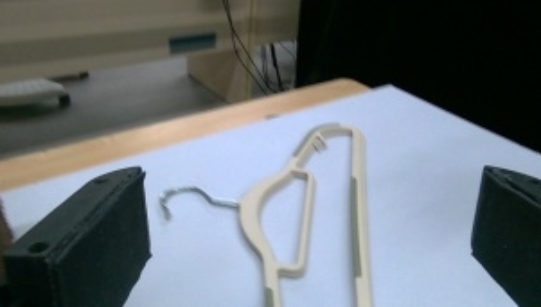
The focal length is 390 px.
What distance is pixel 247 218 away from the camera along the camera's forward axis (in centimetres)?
38.6

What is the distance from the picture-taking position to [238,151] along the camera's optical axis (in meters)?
0.497

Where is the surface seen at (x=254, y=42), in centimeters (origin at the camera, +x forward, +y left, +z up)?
(177.1, 7.2, 50.2)

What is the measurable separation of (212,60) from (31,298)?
2.020 metres

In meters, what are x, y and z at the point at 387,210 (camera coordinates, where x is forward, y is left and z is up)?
(0.421, -0.127, -0.063)

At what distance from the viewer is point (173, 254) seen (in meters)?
0.345

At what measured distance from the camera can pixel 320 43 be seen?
156.9 centimetres

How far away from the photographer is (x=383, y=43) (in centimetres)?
130.9

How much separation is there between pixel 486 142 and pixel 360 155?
212 millimetres

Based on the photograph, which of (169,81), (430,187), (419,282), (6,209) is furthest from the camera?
(169,81)

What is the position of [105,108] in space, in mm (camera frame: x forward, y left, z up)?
(1846, 781, 212)

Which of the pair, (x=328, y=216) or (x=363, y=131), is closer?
(x=328, y=216)

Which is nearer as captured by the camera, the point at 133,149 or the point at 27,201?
the point at 27,201

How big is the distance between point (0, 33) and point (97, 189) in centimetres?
143.0

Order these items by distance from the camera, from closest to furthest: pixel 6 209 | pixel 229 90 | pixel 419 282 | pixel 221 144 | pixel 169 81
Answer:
1. pixel 419 282
2. pixel 6 209
3. pixel 221 144
4. pixel 229 90
5. pixel 169 81

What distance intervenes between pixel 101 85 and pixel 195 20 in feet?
2.576

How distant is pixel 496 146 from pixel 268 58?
1614 millimetres

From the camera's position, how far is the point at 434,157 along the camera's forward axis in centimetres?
52.4

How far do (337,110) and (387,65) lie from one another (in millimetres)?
793

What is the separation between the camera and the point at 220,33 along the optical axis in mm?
1660

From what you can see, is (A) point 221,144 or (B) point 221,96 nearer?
(A) point 221,144

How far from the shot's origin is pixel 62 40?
1316 mm

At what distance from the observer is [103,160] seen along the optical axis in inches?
19.34
